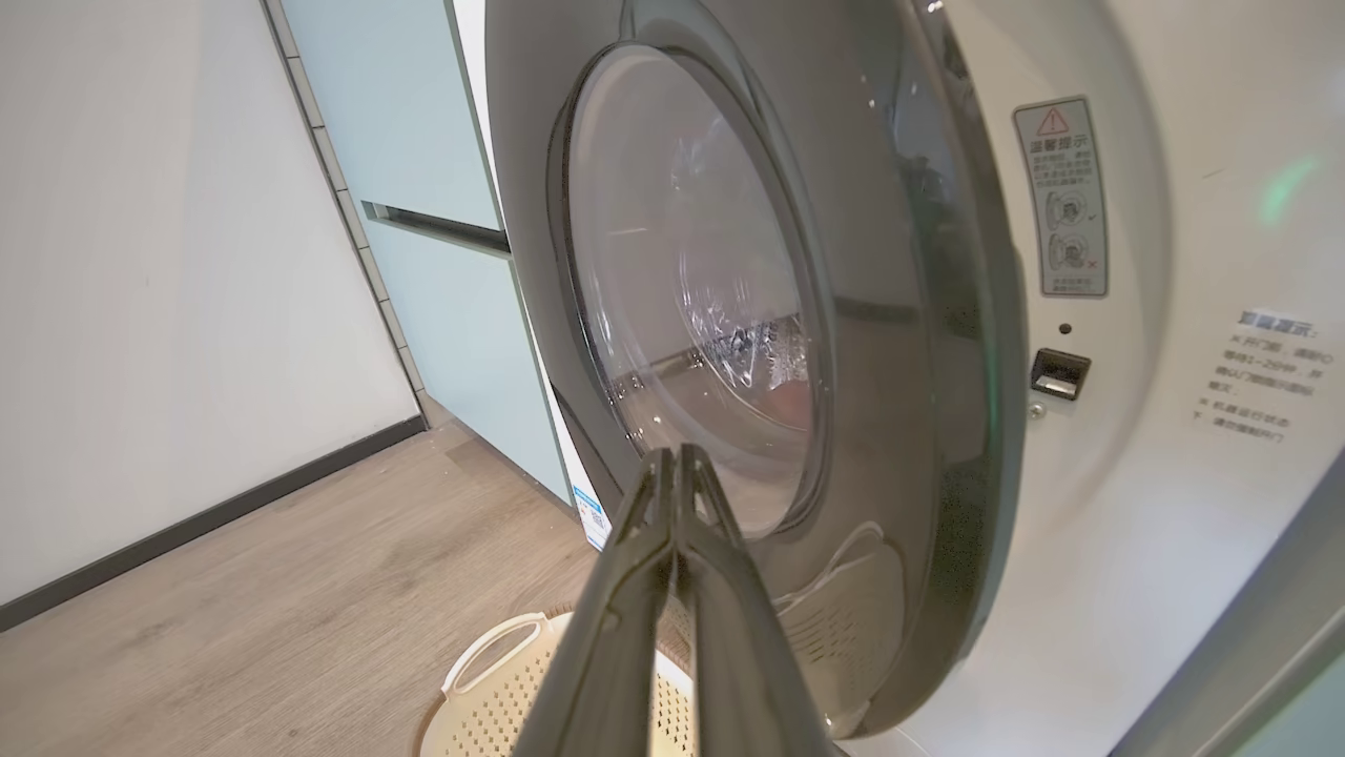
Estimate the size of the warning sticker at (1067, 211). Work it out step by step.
True size ≈ 8.1 cm
Edges: (1050, 103), (1082, 296)
Size in the image = √((1082 − 1050)² + (296 − 103)²) = 196 px
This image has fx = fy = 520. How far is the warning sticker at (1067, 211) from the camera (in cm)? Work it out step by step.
Depth = focal length × true size / size in the image = 520 × 8.1 / 196 = 21.5 cm
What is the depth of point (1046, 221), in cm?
21.6
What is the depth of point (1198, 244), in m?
0.17
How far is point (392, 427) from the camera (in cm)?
117.5
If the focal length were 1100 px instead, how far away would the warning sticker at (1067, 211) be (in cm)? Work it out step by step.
Depth = focal length × true size / size in the image = 1100 × 8.1 / 196 = 45.5 cm
